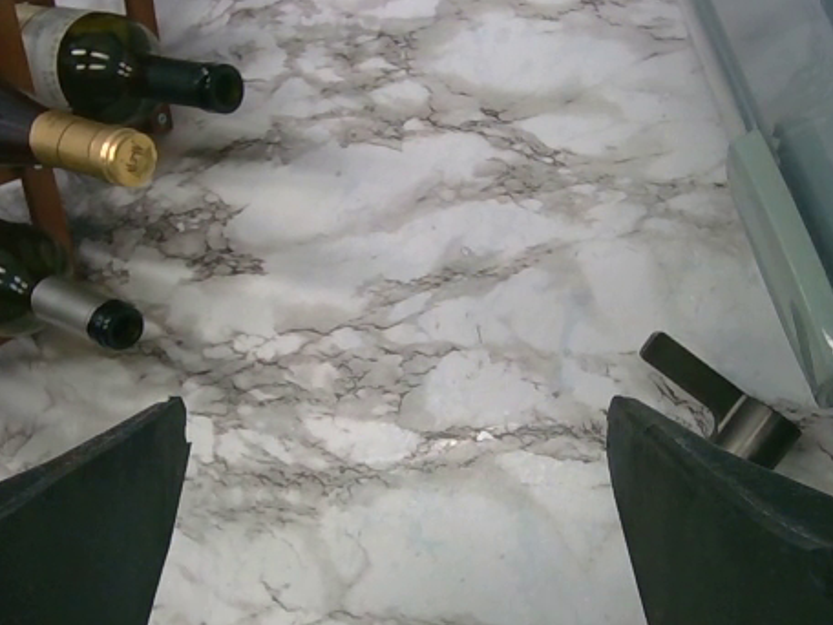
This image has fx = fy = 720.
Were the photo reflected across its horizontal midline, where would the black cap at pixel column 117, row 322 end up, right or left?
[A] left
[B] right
A
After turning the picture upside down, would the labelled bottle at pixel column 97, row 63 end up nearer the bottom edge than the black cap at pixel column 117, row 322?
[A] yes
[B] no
A
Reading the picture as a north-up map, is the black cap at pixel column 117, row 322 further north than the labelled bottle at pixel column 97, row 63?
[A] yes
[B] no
B
